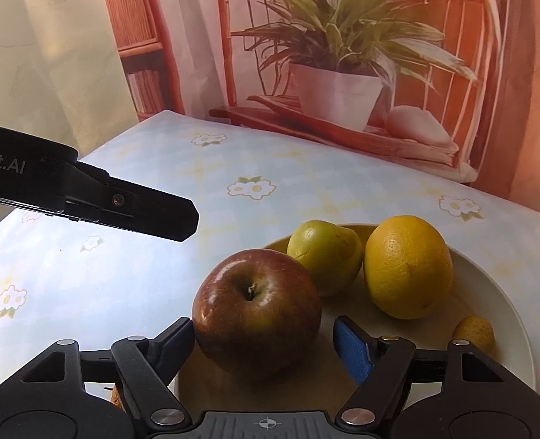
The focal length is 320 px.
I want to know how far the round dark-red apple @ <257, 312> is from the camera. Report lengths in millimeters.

121 millimeters

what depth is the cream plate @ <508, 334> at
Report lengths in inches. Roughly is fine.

6 inches

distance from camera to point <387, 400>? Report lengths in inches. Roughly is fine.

2 inches

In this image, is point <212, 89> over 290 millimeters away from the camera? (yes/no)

yes

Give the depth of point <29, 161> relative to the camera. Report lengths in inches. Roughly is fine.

5 inches

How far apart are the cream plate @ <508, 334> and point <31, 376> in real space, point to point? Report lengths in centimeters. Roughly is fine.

23 centimeters

